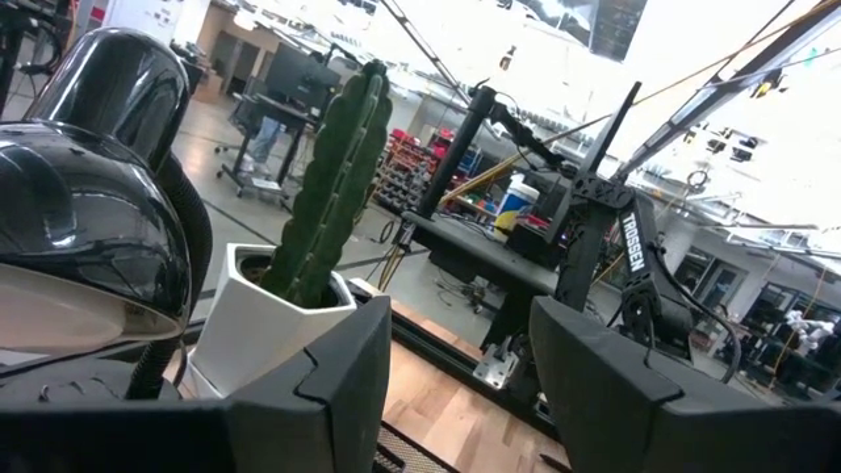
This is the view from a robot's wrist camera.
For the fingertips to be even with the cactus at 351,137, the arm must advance 29.4 centimetres.
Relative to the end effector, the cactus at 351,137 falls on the left.
